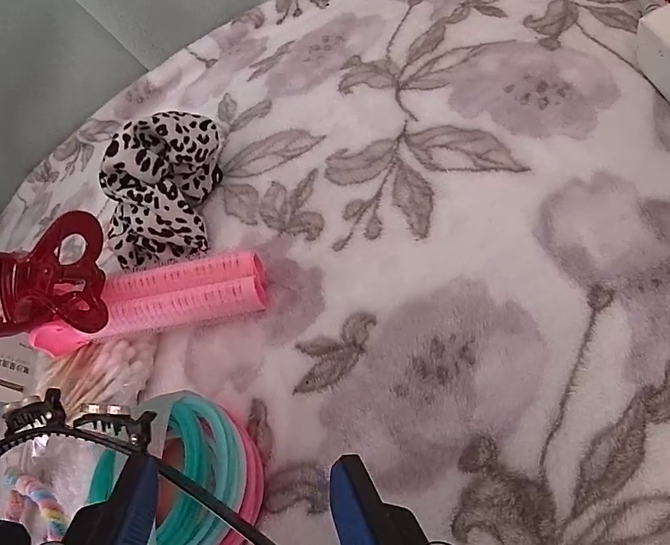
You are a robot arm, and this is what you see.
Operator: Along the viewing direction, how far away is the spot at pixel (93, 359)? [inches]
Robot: Close to 7.4 inches.
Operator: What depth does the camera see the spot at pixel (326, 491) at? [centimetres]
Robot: Somewhere near 13.8 centimetres.
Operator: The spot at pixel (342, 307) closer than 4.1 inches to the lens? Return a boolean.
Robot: false
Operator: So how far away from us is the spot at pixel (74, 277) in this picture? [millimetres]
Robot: Depth: 156 millimetres.
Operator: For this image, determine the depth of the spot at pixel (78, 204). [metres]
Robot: Depth: 0.303 metres.
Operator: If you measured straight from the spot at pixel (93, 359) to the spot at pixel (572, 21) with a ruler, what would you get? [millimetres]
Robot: Straight line: 280 millimetres.
